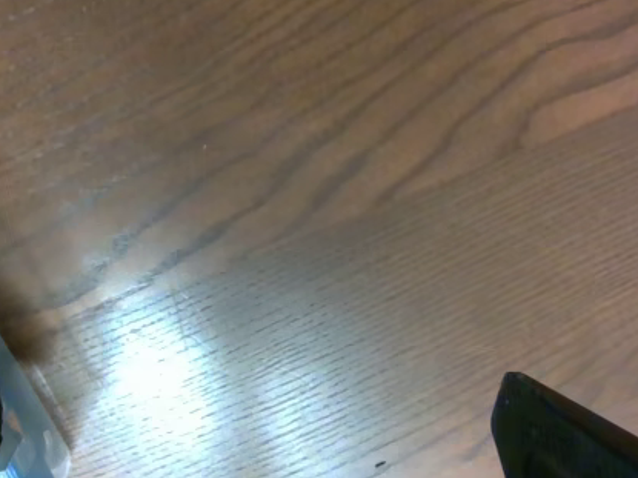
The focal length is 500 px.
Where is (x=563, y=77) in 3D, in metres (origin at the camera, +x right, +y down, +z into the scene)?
(0.117, -0.078, 0.258)

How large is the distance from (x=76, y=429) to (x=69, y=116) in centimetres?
17.0

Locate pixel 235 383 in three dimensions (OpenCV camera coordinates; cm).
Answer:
(-4.6, 7.9, 27.2)

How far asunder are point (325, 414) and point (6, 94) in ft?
0.766

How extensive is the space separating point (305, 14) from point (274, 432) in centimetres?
22.2

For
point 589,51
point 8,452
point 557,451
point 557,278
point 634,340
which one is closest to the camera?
point 557,451

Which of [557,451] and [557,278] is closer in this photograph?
[557,451]

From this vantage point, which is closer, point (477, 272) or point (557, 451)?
point (557, 451)

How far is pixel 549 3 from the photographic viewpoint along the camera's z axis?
0.245 metres

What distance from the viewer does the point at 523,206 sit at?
10.82 inches

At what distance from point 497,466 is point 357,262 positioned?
16.8 centimetres

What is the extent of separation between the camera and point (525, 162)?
0.877 feet

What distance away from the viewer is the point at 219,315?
0.257m

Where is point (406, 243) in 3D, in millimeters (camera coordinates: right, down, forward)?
(44, 2, 267)

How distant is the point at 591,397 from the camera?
0.324 metres

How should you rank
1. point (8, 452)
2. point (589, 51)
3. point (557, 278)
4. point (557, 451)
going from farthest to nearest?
1. point (557, 278)
2. point (589, 51)
3. point (8, 452)
4. point (557, 451)

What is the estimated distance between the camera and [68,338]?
9.58 inches

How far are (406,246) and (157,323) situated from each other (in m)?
0.135

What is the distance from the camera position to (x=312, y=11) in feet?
0.727

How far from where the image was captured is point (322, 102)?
23.5cm

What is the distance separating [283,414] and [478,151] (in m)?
0.175

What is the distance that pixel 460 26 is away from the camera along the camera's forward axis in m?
0.239
